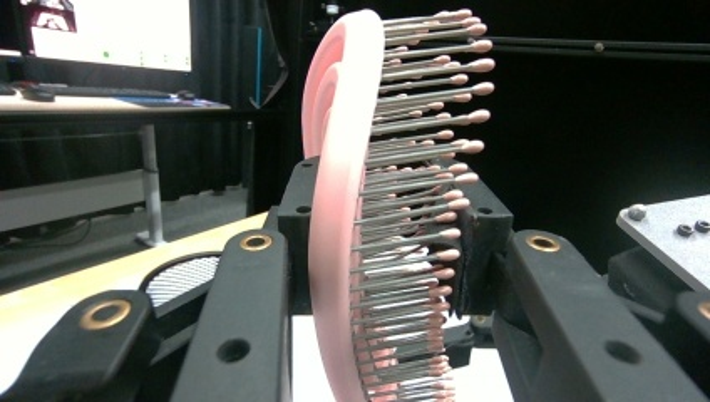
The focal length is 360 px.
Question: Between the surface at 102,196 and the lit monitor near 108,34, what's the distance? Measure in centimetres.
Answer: around 66.0 cm

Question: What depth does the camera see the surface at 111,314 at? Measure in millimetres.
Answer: around 60 mm

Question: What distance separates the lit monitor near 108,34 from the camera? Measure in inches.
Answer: around 54.6 in

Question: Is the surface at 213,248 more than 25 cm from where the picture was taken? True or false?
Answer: true

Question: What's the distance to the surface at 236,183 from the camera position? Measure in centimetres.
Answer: around 258.8 cm

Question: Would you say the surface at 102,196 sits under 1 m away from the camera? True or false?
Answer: false

